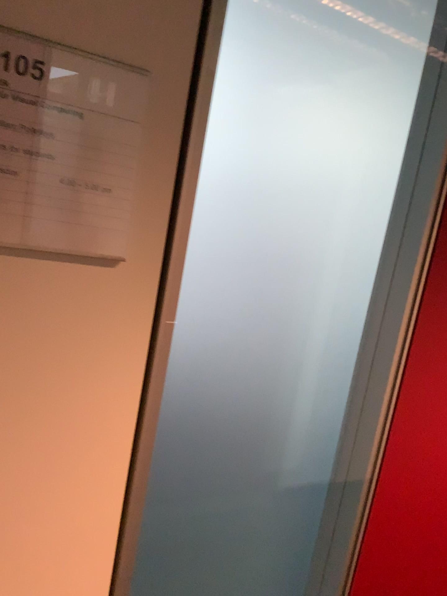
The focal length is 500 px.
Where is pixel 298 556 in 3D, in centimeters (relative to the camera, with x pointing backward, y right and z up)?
(-101, 15, -54)

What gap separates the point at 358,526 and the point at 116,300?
25.8 inches

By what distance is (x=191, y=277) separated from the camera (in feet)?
2.49

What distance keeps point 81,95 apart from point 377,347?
643 mm

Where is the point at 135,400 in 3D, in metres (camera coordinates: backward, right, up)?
(-0.65, -0.11, -0.14)

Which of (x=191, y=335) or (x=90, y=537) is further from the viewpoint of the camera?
(x=191, y=335)

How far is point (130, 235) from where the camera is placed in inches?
23.3

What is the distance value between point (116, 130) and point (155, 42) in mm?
110

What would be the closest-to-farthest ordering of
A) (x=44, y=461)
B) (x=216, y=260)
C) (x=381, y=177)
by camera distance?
(x=44, y=461)
(x=216, y=260)
(x=381, y=177)

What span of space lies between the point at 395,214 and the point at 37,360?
65cm

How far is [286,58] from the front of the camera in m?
0.75

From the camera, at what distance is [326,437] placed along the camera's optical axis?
975 mm

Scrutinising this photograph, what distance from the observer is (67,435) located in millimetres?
613

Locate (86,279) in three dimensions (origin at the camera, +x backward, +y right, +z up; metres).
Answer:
(-0.58, -0.16, 0.01)

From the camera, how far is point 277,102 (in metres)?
0.76

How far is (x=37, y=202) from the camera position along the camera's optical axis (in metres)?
0.53

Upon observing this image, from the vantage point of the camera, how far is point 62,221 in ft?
1.80

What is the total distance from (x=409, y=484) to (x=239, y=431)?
377mm

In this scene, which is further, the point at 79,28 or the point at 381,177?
the point at 381,177

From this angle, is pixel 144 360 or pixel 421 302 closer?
pixel 144 360

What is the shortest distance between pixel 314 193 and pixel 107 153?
40 centimetres

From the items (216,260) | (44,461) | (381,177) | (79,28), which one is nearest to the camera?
(79,28)

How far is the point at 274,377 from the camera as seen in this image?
2.89ft
